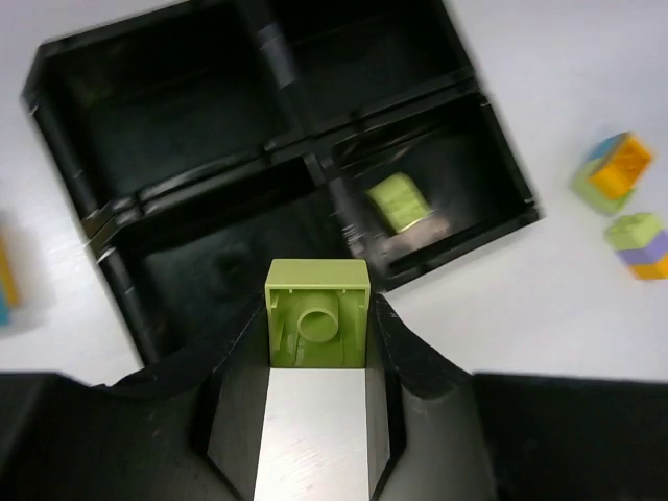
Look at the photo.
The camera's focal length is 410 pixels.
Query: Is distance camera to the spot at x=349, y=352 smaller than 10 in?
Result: Yes
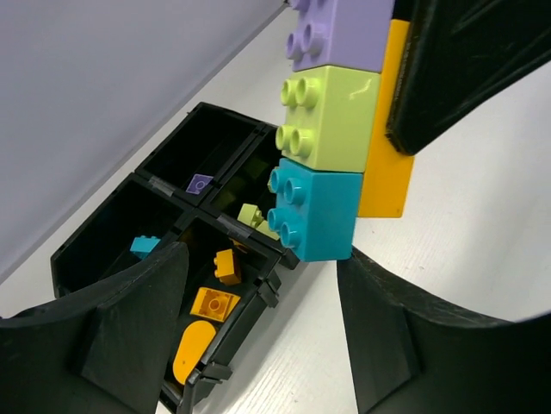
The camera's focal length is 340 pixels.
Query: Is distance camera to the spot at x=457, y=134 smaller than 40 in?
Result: Yes
